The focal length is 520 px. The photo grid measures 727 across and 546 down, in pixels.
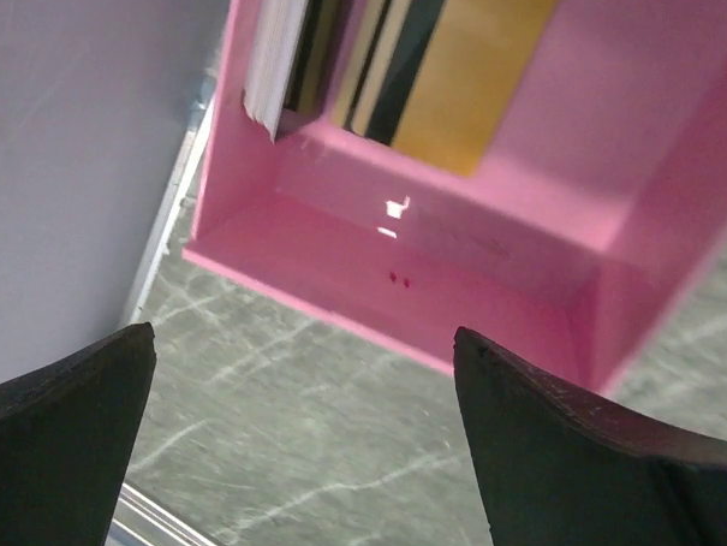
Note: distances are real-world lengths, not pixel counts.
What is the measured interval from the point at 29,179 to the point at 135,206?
3.38 inches

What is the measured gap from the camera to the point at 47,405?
0.087 m

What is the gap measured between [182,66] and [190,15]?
1.00 inches

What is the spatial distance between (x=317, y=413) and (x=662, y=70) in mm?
226

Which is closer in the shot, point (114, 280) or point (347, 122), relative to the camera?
point (347, 122)

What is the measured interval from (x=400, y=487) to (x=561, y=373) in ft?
0.493

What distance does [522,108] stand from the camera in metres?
0.202

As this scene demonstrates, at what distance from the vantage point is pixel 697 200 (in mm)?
161

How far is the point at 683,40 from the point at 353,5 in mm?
116

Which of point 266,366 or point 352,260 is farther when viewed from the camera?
point 266,366

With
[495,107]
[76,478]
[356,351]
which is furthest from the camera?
[356,351]

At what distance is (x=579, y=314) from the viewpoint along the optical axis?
0.215 meters

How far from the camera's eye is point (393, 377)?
27.2 cm

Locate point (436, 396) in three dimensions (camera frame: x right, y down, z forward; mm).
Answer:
(37, 63, 270)

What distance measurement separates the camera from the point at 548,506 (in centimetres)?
8.9

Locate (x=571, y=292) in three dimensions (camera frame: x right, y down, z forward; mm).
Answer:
(88, 8, 227)

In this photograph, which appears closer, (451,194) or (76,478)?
(76,478)

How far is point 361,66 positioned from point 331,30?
1.8 centimetres

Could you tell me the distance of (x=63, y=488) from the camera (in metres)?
0.093

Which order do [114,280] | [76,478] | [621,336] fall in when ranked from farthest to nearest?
[114,280] > [621,336] > [76,478]

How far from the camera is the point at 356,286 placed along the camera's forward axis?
0.634 feet

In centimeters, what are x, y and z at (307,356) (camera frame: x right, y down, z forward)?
(-3.1, 4.5, 28.2)

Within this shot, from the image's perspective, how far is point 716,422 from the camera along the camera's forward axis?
0.239m
